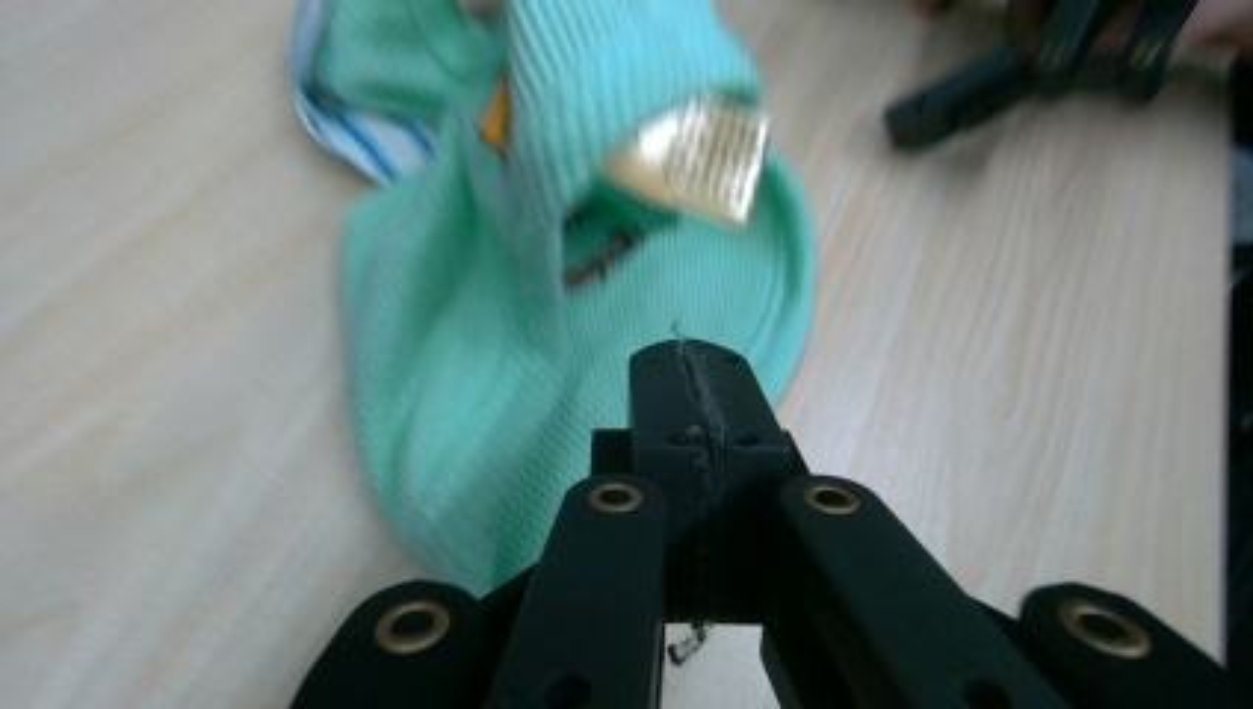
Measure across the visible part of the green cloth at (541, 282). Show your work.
Actual size ≈ 12.9 cm
Edges: (343, 304), (813, 252)
Apparent size = √((813 - 343)² + (304 - 252)²) = 473 px
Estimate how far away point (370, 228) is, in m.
0.166
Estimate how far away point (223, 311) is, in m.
0.152
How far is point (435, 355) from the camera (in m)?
0.155
